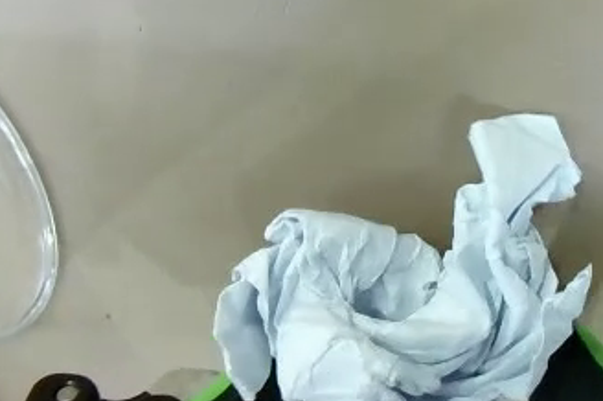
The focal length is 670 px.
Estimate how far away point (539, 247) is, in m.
0.116
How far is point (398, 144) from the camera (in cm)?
11.9
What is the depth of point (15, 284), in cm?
12.3
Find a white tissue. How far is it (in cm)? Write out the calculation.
Pixel: (396, 341)
Edge pixels: (241, 391), (545, 249)
Size in pixels = √((545 − 241)² + (391 − 249)²) = 336 px
Actual size ≈ 5.9 cm
Distance = focal length × actual size / size in pixels = 670 × 5.9 / 336 = 11.8 cm
